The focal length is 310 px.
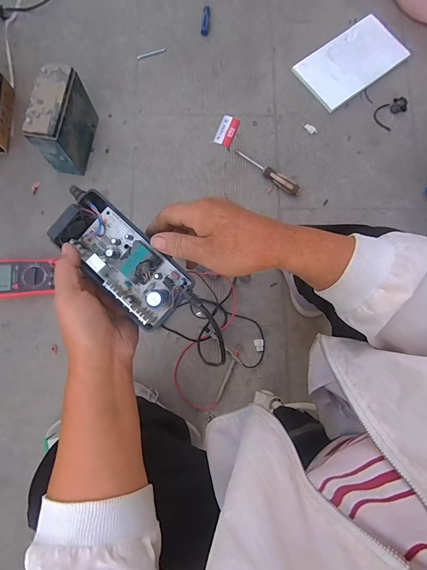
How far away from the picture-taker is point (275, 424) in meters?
0.310

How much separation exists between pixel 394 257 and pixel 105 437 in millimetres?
284

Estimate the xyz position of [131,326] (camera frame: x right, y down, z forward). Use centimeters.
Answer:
(-8.3, 4.2, 31.9)

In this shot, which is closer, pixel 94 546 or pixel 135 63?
pixel 94 546

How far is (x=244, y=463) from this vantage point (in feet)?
0.853

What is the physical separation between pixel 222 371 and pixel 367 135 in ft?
2.557

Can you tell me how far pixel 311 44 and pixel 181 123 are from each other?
1.529 ft

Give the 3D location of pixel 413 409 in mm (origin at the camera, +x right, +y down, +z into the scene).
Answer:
(149, 93, 234)

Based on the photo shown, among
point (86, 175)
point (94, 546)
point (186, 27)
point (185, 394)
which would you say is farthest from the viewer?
point (186, 27)

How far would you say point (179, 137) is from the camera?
878mm

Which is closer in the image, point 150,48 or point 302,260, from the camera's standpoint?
point 302,260

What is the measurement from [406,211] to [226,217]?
0.794m

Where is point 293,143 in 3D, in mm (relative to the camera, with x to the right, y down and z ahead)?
(225, -398, 881)

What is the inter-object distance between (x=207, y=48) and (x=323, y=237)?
0.952 metres

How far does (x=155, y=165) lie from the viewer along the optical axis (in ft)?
2.820

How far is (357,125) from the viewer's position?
0.905m

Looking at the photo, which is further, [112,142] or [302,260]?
[112,142]

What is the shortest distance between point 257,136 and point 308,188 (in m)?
0.207

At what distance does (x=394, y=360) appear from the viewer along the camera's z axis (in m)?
0.268

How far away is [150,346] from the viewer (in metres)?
0.775

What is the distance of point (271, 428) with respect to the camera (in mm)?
303

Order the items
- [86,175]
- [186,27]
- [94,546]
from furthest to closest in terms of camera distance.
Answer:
[186,27], [86,175], [94,546]

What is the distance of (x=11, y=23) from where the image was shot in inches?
36.89
